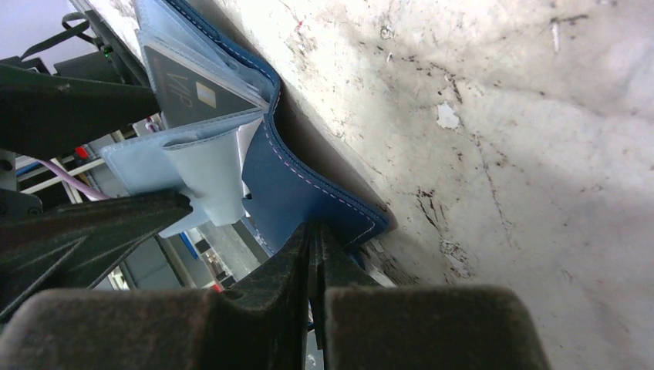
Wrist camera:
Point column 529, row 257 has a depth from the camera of 7.4 cm.
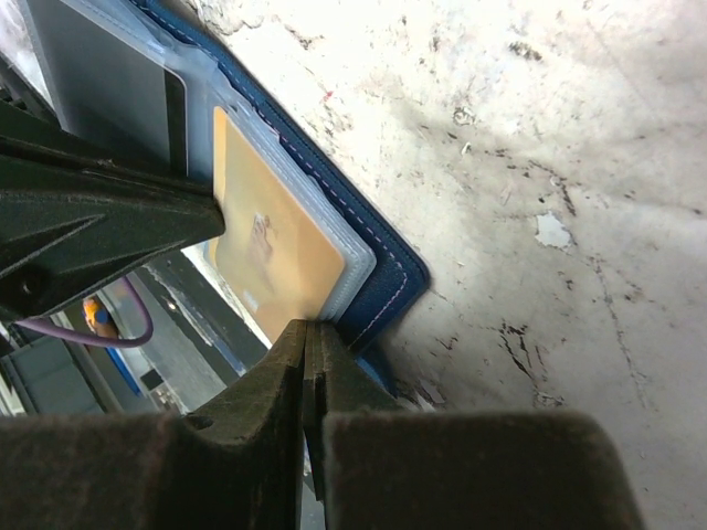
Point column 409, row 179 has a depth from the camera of 9.4 cm.
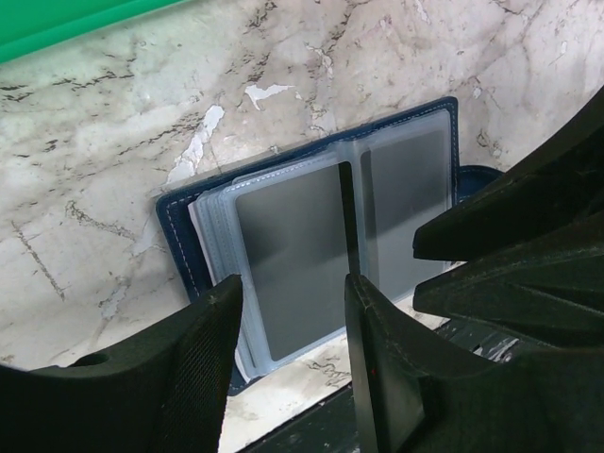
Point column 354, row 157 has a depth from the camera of 17.9 cm.
